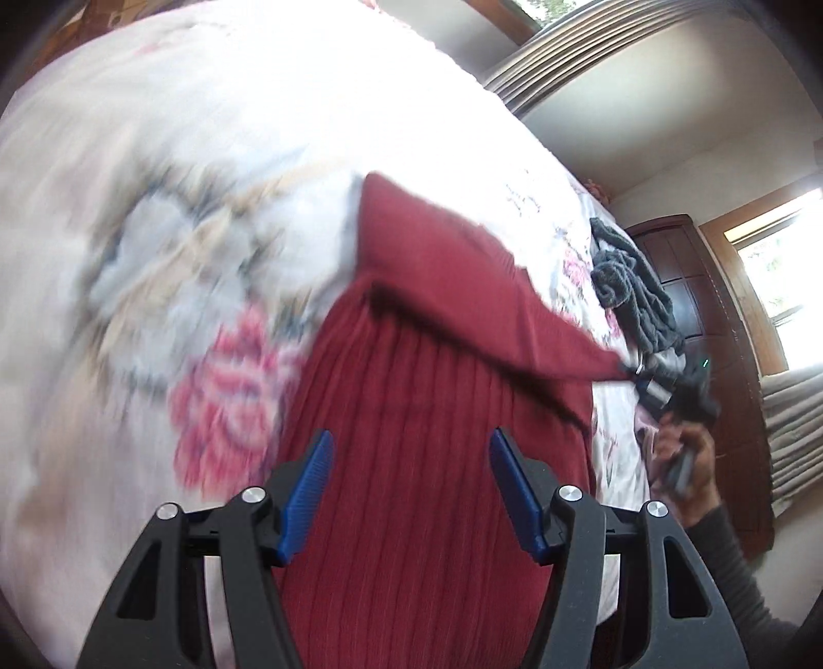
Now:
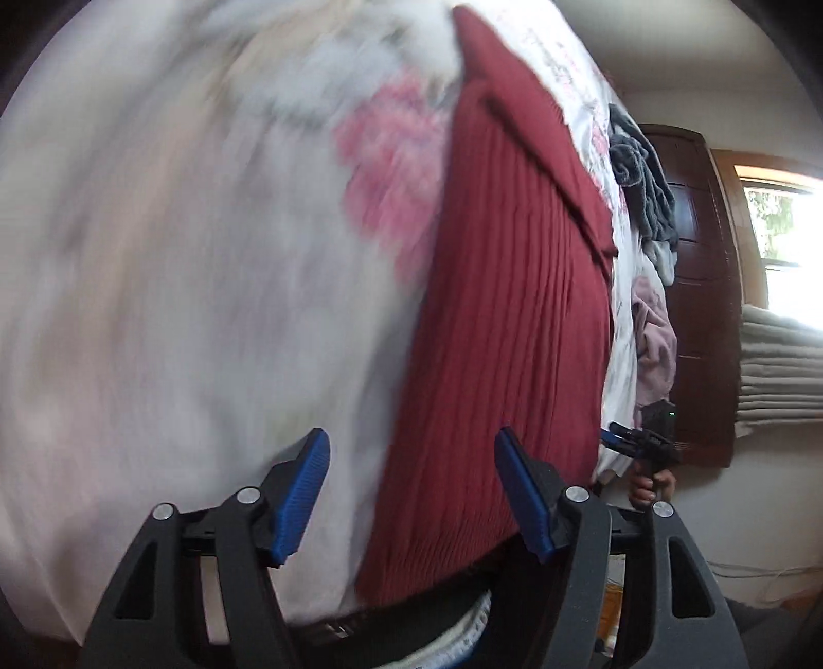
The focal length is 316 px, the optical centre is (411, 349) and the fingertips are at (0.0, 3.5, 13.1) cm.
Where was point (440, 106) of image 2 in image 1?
[298, 328]
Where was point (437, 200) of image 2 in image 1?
[270, 442]
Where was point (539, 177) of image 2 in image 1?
[456, 360]
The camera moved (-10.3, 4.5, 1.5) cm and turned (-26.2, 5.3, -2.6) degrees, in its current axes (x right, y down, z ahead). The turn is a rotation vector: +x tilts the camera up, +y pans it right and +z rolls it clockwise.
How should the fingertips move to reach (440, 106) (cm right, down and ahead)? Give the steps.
In image 1: (298, 328)
Lens distortion: too large to triangulate
Depth ≈ 14.0 cm
Right of the camera ≈ 1.6 cm
Down from the camera ≈ -13.8 cm
From the fingertips = (right, down, depth) − fingertips = (1.6, -13.8, 14.0) − (0.0, 3.5, 13.1) = (1.6, -17.3, 0.9) cm
Between the fingers? no
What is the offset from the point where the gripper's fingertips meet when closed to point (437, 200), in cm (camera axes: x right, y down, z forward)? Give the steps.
In image 1: (270, 442)
Lens distortion: too large to triangulate
Depth ≈ 14.2 cm
Right of the camera ≈ 1.3 cm
Down from the camera ≈ -7.3 cm
From the fingertips = (right, down, depth) − fingertips = (1.3, -7.3, 14.2) − (0.0, 3.5, 13.1) = (1.3, -10.8, 1.1) cm
Between the fingers? no
